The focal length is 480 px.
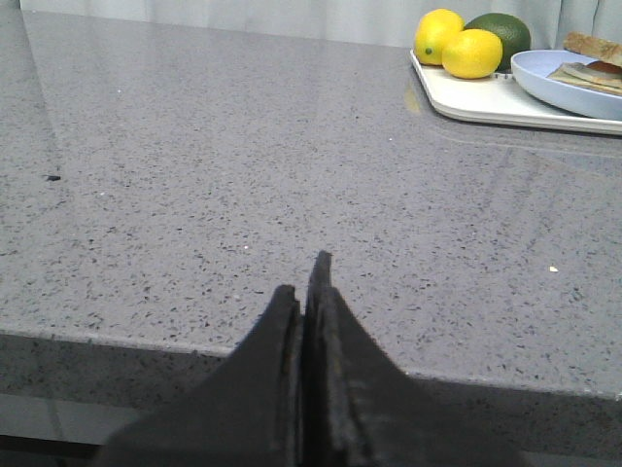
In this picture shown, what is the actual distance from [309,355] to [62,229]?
0.636ft

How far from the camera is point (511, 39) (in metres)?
0.590

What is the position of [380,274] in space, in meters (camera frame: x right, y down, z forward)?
(0.034, 0.031, 0.235)

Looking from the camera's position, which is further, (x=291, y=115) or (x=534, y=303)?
(x=291, y=115)

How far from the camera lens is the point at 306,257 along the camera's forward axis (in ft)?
0.800

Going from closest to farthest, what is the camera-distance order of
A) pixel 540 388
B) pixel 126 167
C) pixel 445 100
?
pixel 540 388 < pixel 126 167 < pixel 445 100

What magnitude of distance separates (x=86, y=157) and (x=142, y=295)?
158mm

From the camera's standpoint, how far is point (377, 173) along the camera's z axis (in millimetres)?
336

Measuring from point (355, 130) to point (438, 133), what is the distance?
7.3cm

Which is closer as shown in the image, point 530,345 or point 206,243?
point 530,345

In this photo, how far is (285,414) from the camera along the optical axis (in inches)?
2.81

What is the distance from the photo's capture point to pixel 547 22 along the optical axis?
711mm

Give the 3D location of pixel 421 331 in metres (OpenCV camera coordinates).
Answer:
(0.047, 0.051, 0.204)

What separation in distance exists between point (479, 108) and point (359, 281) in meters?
0.326

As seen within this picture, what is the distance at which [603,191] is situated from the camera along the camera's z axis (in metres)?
0.338

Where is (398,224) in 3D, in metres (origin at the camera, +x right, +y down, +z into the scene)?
(0.051, 0.007, 0.279)

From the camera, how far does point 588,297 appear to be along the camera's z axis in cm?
23.2

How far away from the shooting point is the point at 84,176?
0.301m

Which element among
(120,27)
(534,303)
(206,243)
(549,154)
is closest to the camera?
(534,303)

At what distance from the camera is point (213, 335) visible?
193 millimetres

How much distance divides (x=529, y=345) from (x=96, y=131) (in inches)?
12.79

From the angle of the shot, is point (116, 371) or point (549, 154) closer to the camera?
point (116, 371)

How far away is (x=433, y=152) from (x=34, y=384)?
300 millimetres
